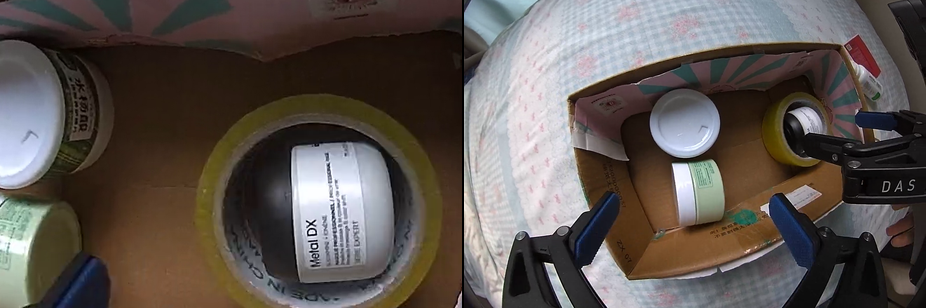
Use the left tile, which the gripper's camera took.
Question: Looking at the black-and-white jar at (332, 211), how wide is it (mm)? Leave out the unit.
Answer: 55

